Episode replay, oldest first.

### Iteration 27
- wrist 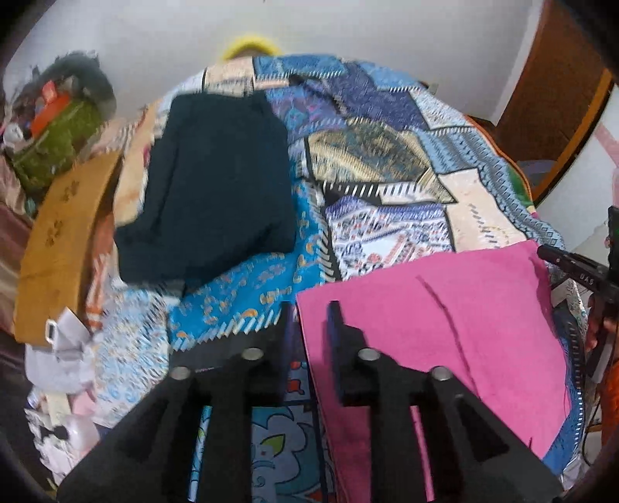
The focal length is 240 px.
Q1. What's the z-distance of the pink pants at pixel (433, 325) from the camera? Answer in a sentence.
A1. In this image, the depth of the pink pants at pixel (433, 325) is roughly 5.4 in.


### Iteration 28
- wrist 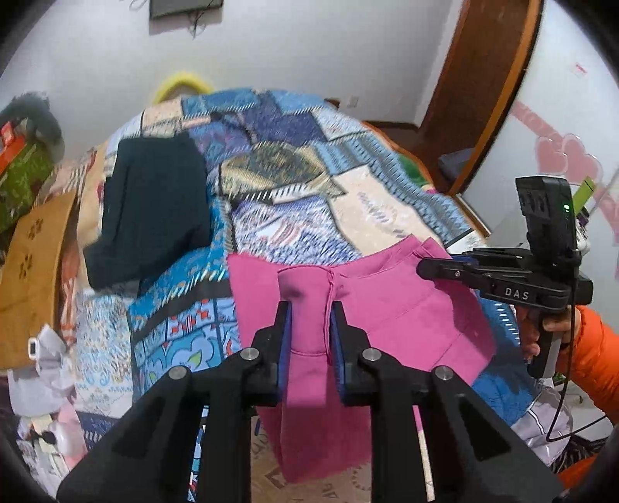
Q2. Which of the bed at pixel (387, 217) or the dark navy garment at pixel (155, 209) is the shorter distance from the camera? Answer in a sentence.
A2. Of the bed at pixel (387, 217) and the dark navy garment at pixel (155, 209), nearest the camera position is the dark navy garment.

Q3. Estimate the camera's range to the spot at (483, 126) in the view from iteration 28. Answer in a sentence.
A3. Measured from the camera, the spot at (483, 126) in the view from iteration 28 is 54.1 in away.

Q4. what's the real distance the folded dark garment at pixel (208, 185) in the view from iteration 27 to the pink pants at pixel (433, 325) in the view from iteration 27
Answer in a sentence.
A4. Between the folded dark garment at pixel (208, 185) in the view from iteration 27 and the pink pants at pixel (433, 325) in the view from iteration 27, the distance is 11.0 in.

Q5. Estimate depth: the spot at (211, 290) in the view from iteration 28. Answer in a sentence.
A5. The camera sees the spot at (211, 290) in the view from iteration 28 at a depth of 8.9 in.

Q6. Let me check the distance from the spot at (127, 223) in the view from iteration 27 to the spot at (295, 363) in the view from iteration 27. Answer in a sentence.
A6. In the real scene, the spot at (127, 223) in the view from iteration 27 and the spot at (295, 363) in the view from iteration 27 are separated by 11.0 in, point to point.

